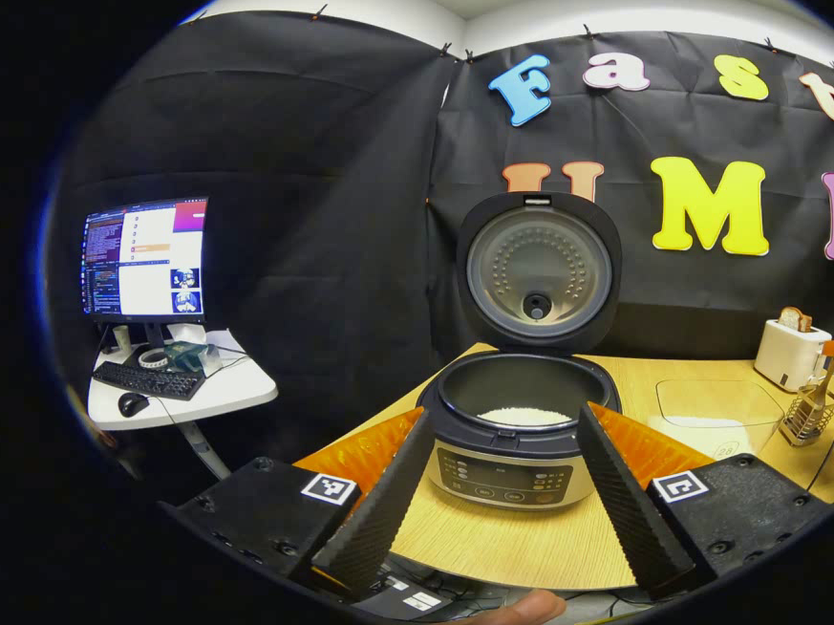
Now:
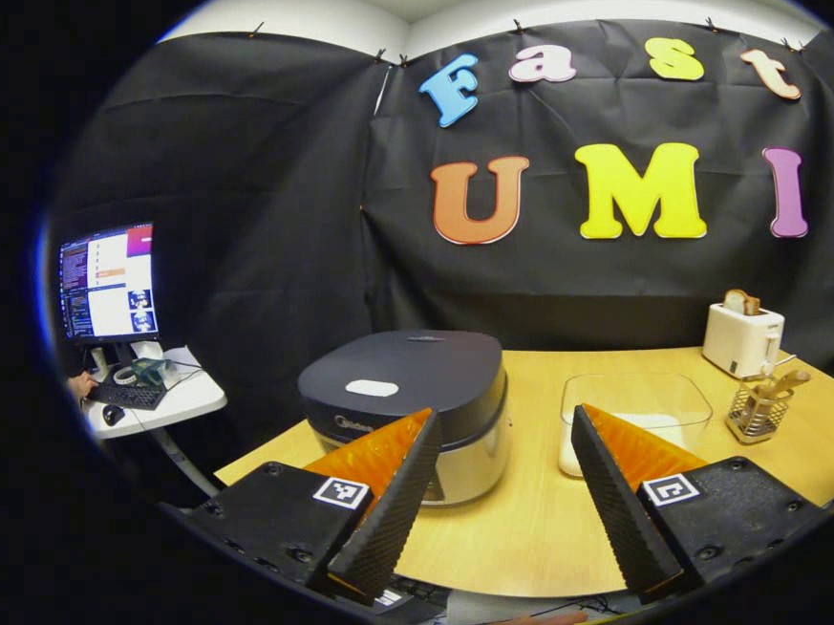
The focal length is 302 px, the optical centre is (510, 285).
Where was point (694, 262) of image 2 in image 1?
[755, 278]
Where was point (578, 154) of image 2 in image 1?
[654, 165]
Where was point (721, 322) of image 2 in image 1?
[776, 337]
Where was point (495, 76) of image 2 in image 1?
[568, 80]
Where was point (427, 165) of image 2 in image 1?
[498, 163]
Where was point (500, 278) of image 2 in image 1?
hidden
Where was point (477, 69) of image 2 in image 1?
[549, 70]
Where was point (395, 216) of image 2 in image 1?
[463, 211]
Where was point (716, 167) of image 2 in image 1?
[781, 188]
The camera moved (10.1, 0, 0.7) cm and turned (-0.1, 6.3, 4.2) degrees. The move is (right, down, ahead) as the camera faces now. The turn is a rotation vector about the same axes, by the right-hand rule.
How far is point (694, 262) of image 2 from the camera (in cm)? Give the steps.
Same point in image 1: (755, 278)
Lens distortion: too large to triangulate
Depth by eye ≈ 66.4 cm
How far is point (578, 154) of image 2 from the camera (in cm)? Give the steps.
Same point in image 1: (654, 165)
Lens distortion: too large to triangulate
Depth by eye ≈ 72.5 cm
